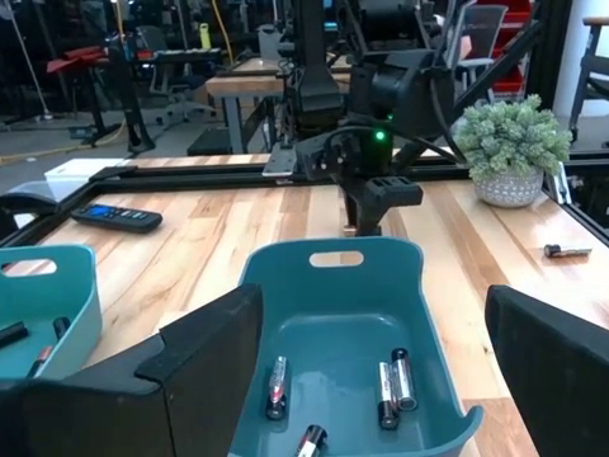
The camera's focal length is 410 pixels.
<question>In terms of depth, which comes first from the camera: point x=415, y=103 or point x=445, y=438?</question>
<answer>point x=445, y=438</answer>
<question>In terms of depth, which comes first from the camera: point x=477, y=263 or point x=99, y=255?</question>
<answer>point x=477, y=263</answer>
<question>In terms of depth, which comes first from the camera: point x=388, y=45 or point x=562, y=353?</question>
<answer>point x=562, y=353</answer>
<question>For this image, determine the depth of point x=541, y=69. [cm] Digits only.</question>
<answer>60.1</answer>
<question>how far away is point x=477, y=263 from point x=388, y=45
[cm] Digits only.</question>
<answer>25.4</answer>
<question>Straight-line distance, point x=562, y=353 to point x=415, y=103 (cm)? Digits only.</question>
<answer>32.6</answer>
